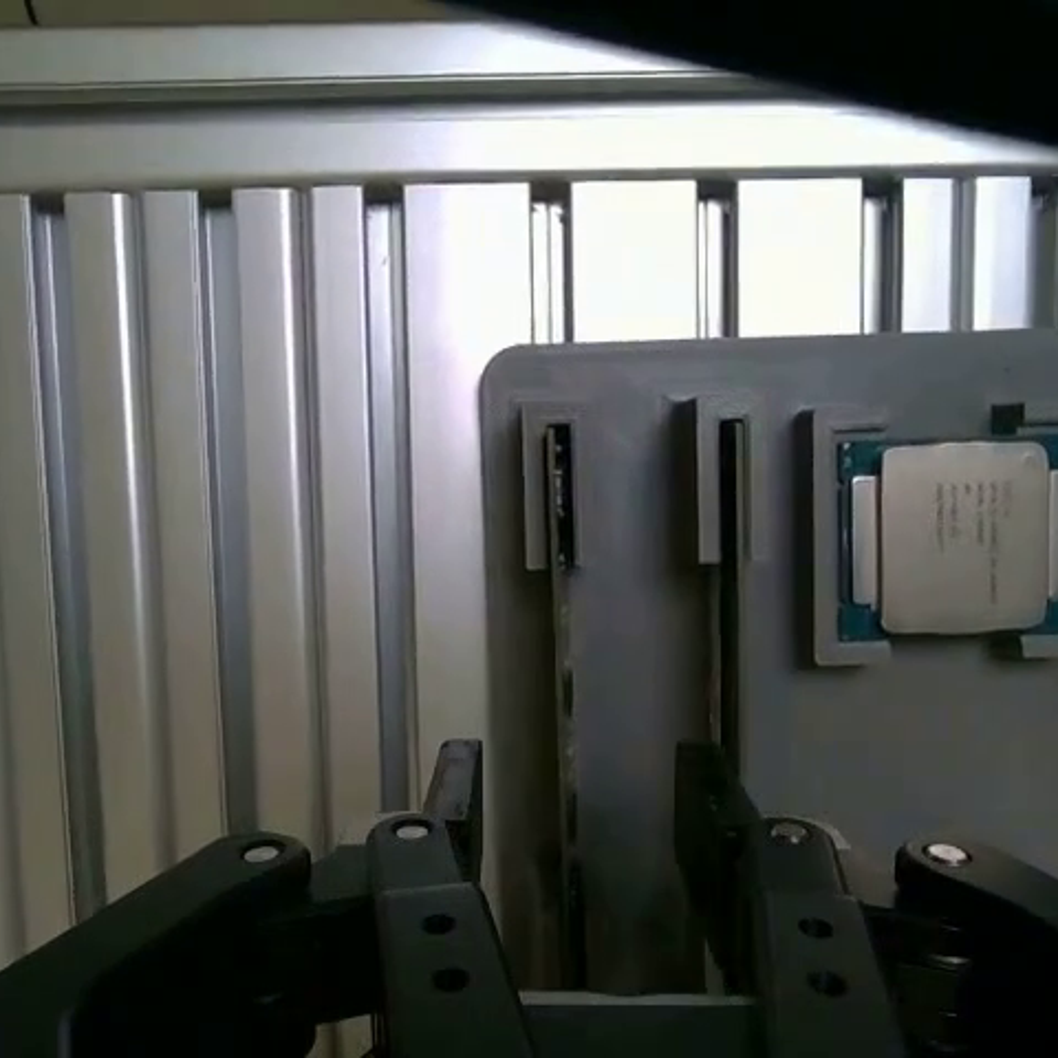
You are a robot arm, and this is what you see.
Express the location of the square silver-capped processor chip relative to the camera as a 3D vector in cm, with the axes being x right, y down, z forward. (9.9, -0.7, 19.0)
